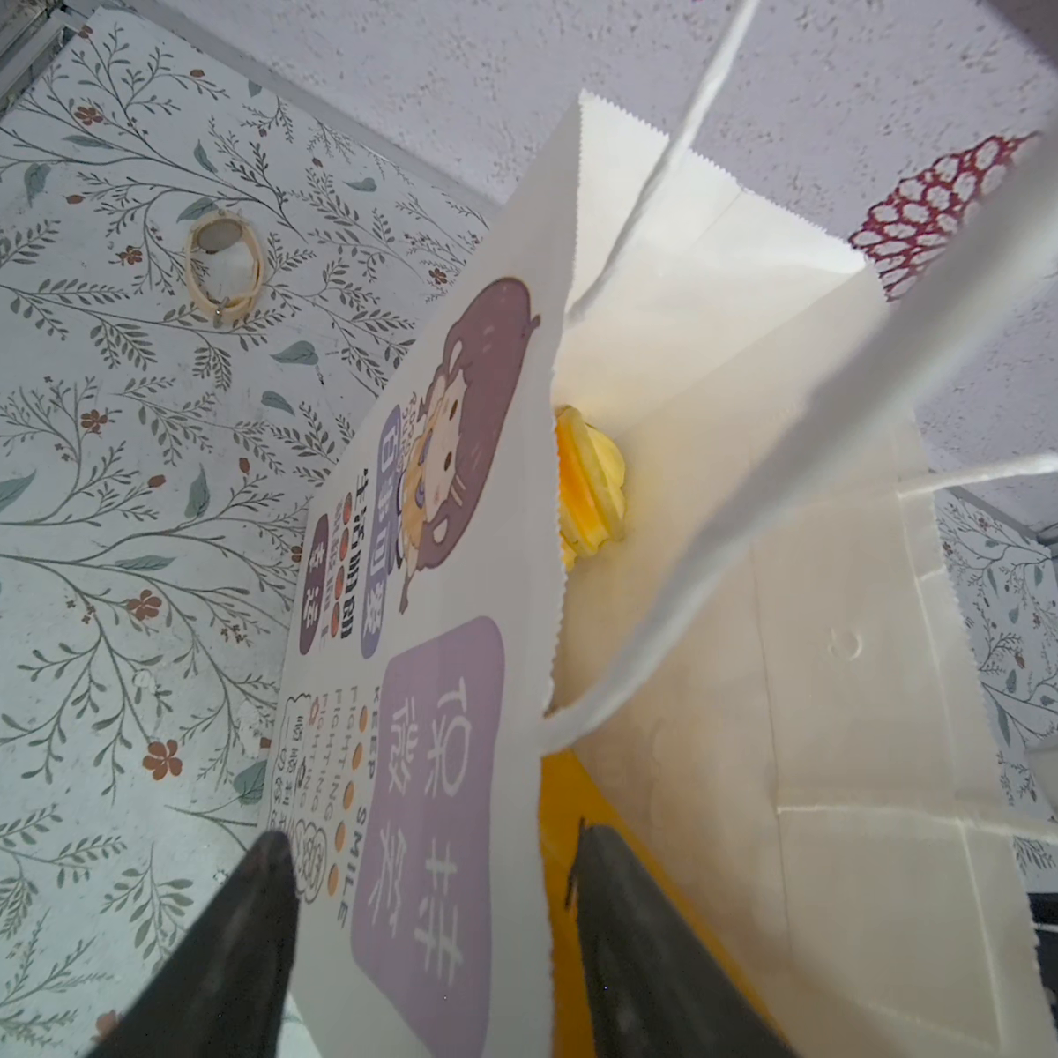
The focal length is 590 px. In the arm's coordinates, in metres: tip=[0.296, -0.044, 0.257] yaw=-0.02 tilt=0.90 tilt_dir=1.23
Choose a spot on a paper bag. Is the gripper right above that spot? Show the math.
Paper bag: pixel (679, 346)
Where the gripper would land: (369, 842)
Error right in the image ≈ 0.109 m
Error up in the image ≈ 0.146 m
Image right, in the arm's axes = (cos(yaw), sin(yaw)) = (cos(-0.02), sin(-0.02)) = (1.000, -0.020)
Image up, in the arm's axes = (-sin(yaw), cos(yaw)) = (0.020, 1.000)
Move = error right × image right + error up × image up = 0.109 × (1.000, -0.020) + 0.146 × (0.020, 1.000) = (0.112, 0.144) m
New position = tip + move = (0.296, -0.044) + (0.112, 0.144) = (0.408, 0.100) m
Length of the move = √(0.112² + 0.144²) = 0.182 m
Lined up (within 0.02 m)? 0.182 ≥ 0.02, so no
